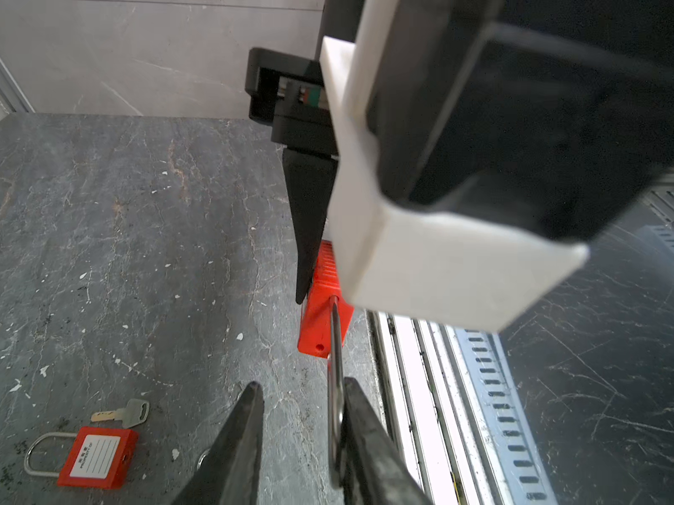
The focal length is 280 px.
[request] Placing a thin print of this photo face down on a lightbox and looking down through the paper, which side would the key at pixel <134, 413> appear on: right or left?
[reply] right
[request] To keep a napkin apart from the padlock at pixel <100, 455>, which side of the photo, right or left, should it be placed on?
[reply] right
